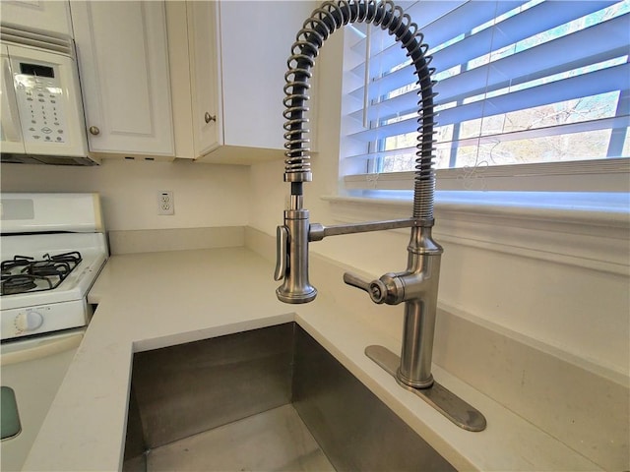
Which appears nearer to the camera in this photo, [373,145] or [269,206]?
[373,145]

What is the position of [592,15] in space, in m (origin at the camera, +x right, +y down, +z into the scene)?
(0.40, -0.32, 0.40)

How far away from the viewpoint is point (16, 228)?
1.08 metres

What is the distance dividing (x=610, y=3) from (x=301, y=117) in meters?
0.44

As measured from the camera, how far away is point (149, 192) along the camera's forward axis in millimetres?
1450

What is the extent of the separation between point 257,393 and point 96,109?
1195mm

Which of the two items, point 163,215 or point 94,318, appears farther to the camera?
point 163,215

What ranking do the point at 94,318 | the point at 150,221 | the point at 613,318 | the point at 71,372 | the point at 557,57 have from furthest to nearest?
the point at 150,221 > the point at 94,318 > the point at 71,372 > the point at 557,57 > the point at 613,318

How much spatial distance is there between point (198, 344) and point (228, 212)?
104cm

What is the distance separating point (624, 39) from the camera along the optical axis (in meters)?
0.36

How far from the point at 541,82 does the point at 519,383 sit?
47cm

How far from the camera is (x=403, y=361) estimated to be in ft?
1.63

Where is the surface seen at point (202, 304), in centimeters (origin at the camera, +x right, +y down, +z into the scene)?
(-34, 20, 83)

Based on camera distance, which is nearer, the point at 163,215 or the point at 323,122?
the point at 323,122

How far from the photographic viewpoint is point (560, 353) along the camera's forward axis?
382 mm

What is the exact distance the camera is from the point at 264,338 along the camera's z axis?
0.81m

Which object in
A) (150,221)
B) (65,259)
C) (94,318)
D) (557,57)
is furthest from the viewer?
(150,221)

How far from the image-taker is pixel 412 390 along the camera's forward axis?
48cm

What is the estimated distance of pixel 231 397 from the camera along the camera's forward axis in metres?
0.80

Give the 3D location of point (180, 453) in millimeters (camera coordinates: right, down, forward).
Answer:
(-342, 555, 708)

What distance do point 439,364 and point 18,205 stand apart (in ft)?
5.11

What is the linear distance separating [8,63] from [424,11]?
4.25 ft

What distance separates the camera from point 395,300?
415 mm
